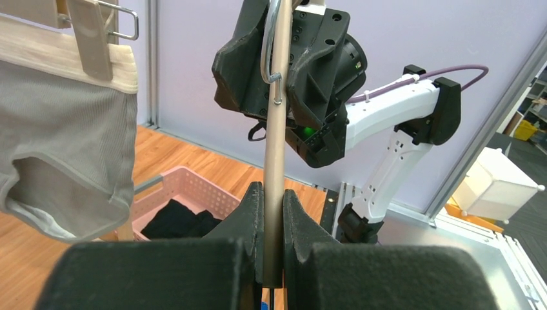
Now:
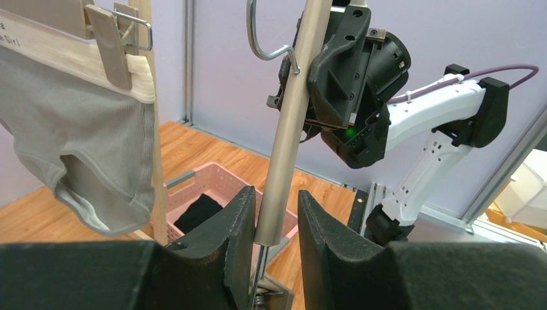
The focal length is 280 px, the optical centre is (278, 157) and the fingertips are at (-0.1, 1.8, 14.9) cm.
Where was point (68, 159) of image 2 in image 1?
[19, 164]
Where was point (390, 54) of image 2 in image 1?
[347, 54]
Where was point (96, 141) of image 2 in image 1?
[63, 139]
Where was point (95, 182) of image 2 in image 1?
[57, 186]
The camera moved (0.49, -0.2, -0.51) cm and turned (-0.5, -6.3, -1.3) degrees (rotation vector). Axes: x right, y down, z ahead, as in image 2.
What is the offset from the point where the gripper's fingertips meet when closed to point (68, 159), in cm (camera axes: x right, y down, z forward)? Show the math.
Same point in image 1: (19, 164)
Lens distortion: small
With the camera's turn undone = (19, 164) rotated by (0.5, 6.3, 1.3) degrees = (71, 156)
Disparity in x = 71 − 68 = 3 px, too small to triangulate
Depth ≈ 27.8 cm
Right of the camera ≈ -21.2 cm
Down from the camera ≈ 0.1 cm
From the fingertips = (right, down, depth) − fingertips = (-21.2, 0.1, 27.8) − (-0.1, 1.8, 14.9) = (-21.1, -1.7, 12.9) cm
Between the fingers? no
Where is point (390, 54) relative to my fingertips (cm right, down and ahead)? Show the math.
Same point in image 1: (347, 54)
Lens distortion: small
With the camera's turn undone = (347, 54) rotated by (0.5, 6.3, 1.3) degrees = (383, 50)
Disparity in x = 383 − 390 = -7 px, too small to triangulate
Depth ≈ 29.8 cm
Right of the camera ≈ 12.1 cm
Down from the camera ≈ -11.1 cm
From the fingertips = (right, down, depth) − fingertips = (12.1, -11.1, 29.8) − (-0.1, 1.8, 14.9) = (12.2, -12.9, 14.9) cm
Between the fingers? no
